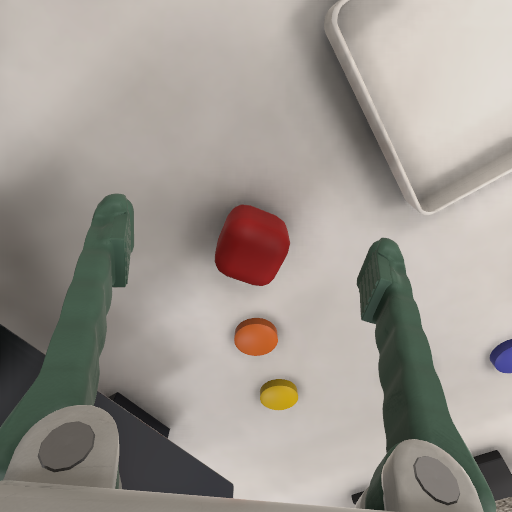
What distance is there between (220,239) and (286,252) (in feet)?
0.161

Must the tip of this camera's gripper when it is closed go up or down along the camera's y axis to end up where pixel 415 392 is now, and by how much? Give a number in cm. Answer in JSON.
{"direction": "down", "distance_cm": 4.7}

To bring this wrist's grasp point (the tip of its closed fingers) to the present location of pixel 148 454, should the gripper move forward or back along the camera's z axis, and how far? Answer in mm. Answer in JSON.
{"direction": "back", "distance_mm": 28}

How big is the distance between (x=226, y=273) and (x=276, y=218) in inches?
2.24

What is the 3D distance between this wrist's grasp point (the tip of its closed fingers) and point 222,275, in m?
0.124

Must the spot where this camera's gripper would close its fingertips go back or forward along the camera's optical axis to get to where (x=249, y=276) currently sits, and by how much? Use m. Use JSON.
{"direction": "forward", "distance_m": 0.059}

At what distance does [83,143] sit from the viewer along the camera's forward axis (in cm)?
23.5

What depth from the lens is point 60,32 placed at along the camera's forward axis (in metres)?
0.201

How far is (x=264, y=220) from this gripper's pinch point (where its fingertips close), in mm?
60

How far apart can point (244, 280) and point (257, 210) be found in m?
0.054

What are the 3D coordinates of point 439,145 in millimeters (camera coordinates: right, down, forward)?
(133, -80, 234)

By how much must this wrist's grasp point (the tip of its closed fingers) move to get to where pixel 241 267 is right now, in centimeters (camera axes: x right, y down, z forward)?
(-0.8, 1.6, 5.4)

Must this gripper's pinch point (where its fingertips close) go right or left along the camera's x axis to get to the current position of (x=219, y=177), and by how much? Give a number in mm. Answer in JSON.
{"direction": "left", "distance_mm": 26}

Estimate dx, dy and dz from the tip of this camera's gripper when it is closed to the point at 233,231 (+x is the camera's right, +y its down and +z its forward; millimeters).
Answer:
(-14, -9, 45)

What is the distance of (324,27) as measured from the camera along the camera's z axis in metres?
0.196

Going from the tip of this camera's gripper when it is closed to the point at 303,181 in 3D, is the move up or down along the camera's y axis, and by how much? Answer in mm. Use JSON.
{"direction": "up", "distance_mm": 50}

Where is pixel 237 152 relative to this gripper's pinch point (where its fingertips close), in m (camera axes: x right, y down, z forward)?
(-0.012, -0.069, 0.062)

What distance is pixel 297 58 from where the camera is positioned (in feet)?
0.685

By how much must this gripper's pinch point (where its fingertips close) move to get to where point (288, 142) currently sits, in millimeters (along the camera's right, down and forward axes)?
(26, -76, 59)

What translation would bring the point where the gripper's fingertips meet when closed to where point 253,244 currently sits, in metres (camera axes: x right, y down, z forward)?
(0.000, 0.000, 0.045)
